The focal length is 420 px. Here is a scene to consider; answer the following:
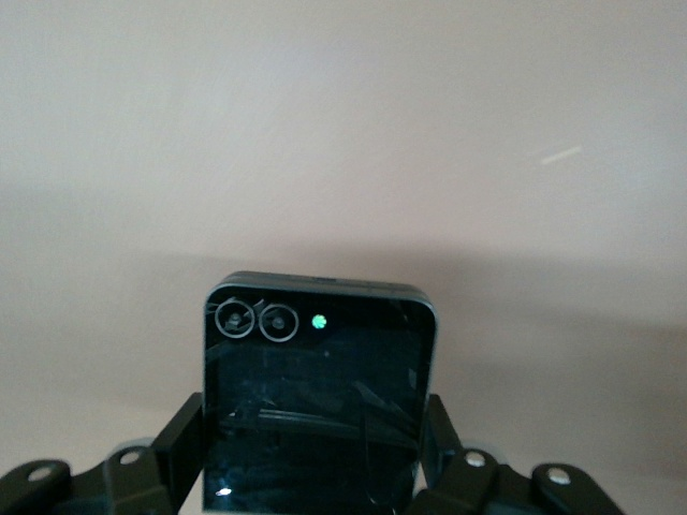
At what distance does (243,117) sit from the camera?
0.198 metres

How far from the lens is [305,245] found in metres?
0.208

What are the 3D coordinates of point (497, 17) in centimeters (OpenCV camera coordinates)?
(7.0, -11.2, 19.0)

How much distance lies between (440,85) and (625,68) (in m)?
0.087

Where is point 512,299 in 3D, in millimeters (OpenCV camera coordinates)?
(85, 21, 212)

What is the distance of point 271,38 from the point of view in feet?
0.632

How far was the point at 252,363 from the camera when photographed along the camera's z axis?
130 mm

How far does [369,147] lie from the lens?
0.657 ft

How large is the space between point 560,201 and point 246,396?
17.1 cm

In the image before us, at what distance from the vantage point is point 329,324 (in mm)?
128

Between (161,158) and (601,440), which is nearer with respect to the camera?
(161,158)

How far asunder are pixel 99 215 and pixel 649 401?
303 mm

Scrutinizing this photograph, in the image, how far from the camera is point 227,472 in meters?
0.136

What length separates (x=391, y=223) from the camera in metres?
0.206

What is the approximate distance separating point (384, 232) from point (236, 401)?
10.9 centimetres

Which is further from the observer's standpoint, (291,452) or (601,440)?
(601,440)

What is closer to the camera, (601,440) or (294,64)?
(294,64)

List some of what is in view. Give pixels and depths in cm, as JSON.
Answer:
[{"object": "glossy black squarish phone", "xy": [317, 398], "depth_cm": 13.3}]
